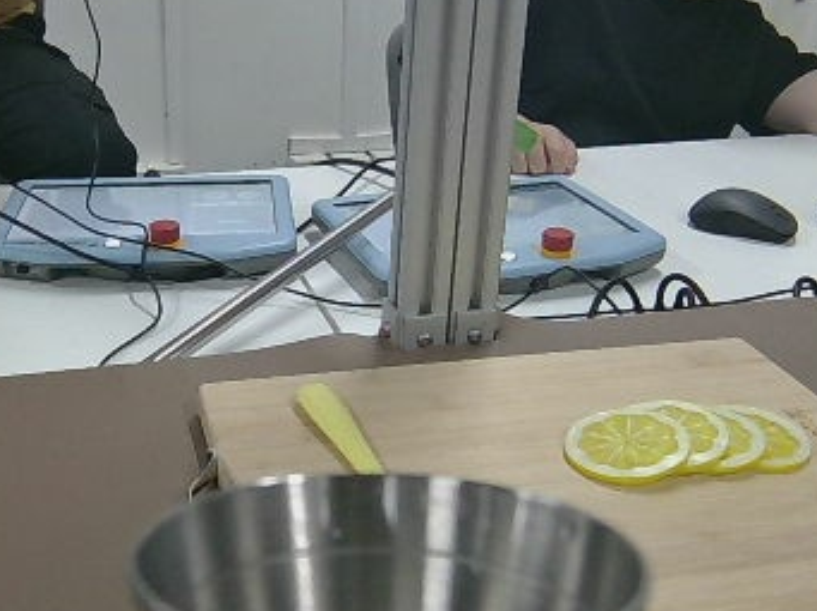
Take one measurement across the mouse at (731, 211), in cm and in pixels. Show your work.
Actual size ≈ 10.4 cm
Opposite edges: (692, 205), (796, 221)
Size in the image = √((796 - 692)² + (221 - 205)²) = 105 px
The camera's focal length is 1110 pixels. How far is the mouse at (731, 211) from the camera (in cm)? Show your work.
Depth = focal length × actual size / size in the image = 1110 × 10.4 / 105 = 109.9 cm
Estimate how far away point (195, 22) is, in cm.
246.8
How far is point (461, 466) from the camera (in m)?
0.531
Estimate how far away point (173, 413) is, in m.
0.610
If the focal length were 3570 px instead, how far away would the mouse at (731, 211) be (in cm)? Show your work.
Depth = focal length × actual size / size in the image = 3570 × 10.4 / 105 = 353.6 cm
